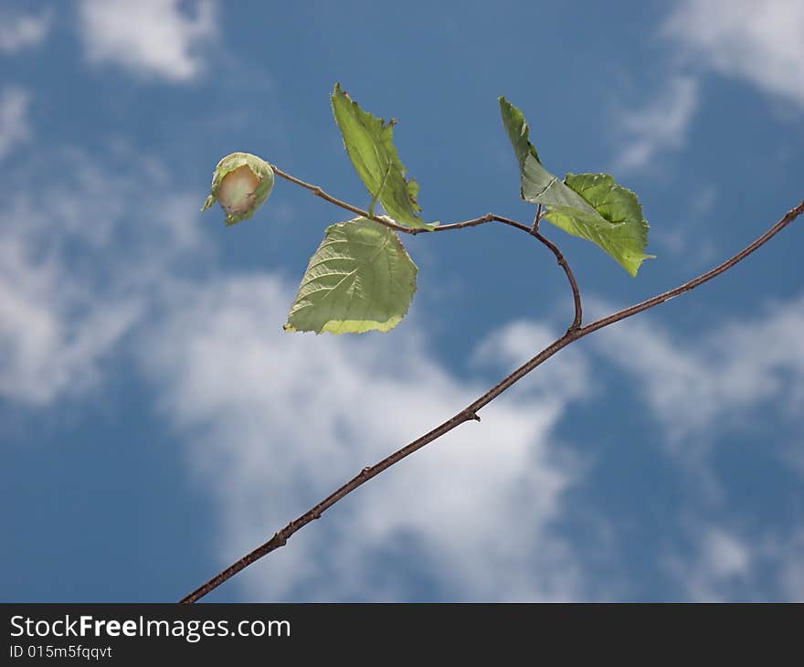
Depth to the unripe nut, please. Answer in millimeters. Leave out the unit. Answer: 339
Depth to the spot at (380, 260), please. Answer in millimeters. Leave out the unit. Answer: 377
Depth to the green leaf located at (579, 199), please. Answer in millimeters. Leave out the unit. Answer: 351
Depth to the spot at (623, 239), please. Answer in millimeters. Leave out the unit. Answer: 358
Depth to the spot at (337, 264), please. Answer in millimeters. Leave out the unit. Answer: 373
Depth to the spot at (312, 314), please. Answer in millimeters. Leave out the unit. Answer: 371
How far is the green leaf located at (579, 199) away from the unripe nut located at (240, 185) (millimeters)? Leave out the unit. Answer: 96
